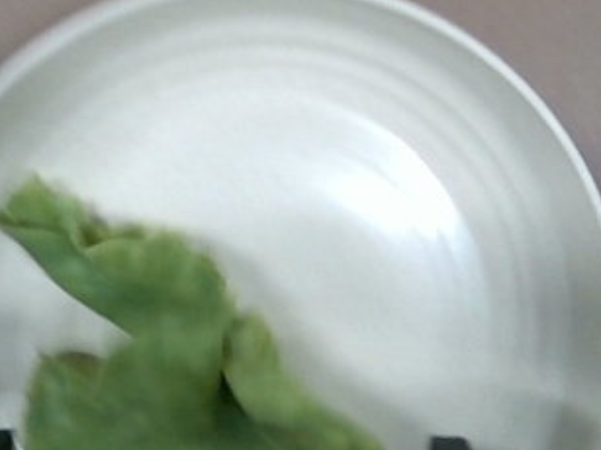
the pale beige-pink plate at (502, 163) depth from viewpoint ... 8.1 inches
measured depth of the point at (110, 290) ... 8.0 inches
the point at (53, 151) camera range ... 7.8 inches
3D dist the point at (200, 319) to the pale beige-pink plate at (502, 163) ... 3.6 inches
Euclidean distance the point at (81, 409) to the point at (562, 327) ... 5.3 inches
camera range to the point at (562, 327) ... 8.4 inches
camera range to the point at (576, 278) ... 8.2 inches
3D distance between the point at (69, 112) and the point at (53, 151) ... 0.4 inches
